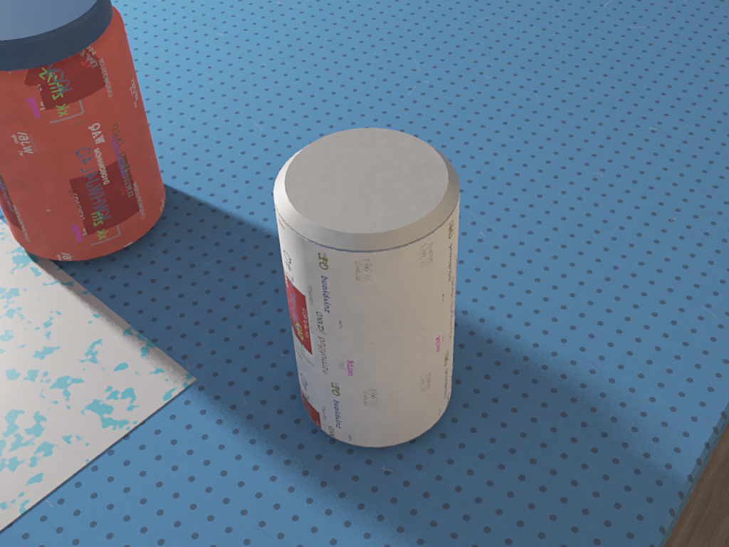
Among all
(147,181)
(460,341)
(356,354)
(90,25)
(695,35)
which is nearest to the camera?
(356,354)

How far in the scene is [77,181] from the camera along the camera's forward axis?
447 millimetres

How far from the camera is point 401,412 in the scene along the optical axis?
1.254 ft

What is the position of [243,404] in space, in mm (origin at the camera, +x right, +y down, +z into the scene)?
(-53, 58, 420)

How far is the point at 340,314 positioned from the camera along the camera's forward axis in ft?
1.117

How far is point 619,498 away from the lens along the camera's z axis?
38.0cm

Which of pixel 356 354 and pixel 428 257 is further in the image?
pixel 356 354

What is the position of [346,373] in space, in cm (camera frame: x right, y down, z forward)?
(-0.7, 3.8, 36.4)

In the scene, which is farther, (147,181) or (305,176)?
(147,181)

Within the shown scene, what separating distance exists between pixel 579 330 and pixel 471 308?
5.1cm

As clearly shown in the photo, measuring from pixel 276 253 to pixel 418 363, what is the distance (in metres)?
0.145

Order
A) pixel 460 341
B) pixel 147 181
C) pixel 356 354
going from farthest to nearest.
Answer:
pixel 147 181 → pixel 460 341 → pixel 356 354

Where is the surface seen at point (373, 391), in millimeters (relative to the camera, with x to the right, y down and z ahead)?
(3, 46, 369)

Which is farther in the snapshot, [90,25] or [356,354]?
[90,25]

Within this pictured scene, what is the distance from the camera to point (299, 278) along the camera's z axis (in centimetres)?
34.1

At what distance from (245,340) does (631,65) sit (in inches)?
12.25

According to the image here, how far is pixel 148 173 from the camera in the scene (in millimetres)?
479

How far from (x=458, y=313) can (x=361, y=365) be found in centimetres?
10.7

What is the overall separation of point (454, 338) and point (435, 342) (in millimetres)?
79

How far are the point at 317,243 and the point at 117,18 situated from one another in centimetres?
18.9

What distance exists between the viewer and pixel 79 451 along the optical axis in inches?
15.96

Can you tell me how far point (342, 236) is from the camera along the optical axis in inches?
12.47

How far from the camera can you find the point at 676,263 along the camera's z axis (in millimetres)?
471
